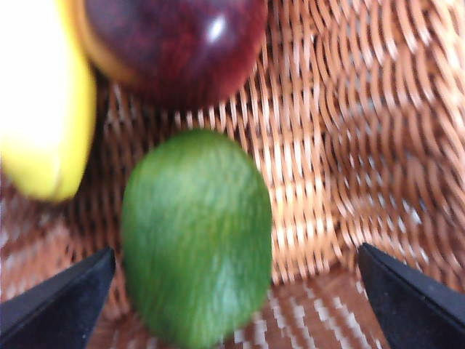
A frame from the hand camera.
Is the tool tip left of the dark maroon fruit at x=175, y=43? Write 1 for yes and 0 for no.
0
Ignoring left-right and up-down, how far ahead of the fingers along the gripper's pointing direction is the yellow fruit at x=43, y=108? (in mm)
14 millimeters
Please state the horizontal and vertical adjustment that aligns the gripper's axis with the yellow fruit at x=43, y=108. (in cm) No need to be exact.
left 7 centimeters, then up 5 centimeters
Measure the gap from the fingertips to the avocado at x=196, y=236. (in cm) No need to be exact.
2 centimeters
